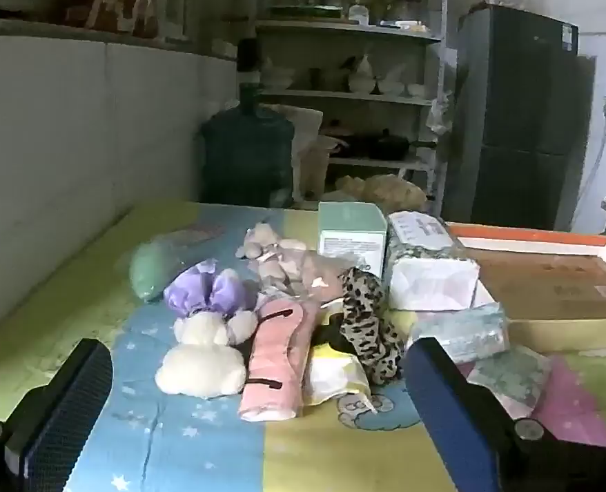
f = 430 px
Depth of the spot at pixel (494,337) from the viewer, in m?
0.272 m.

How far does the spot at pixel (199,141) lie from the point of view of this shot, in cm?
113.1 cm.

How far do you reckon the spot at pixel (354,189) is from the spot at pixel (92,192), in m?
1.253 m.

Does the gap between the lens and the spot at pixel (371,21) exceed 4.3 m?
No.

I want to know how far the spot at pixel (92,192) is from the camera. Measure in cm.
51.4 cm.

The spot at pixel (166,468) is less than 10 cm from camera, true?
No.

